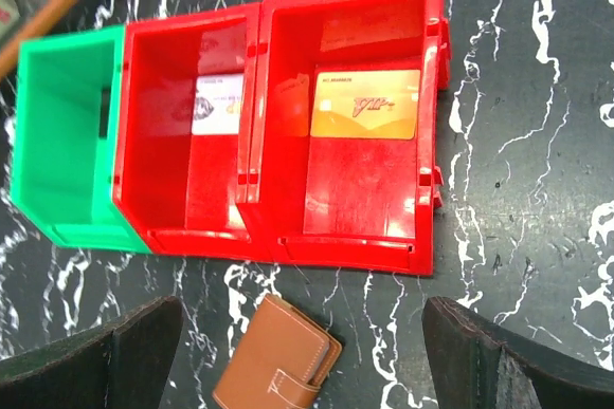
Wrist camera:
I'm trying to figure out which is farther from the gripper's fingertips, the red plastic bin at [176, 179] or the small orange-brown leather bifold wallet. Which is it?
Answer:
the red plastic bin
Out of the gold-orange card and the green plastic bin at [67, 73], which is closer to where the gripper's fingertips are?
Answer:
the gold-orange card
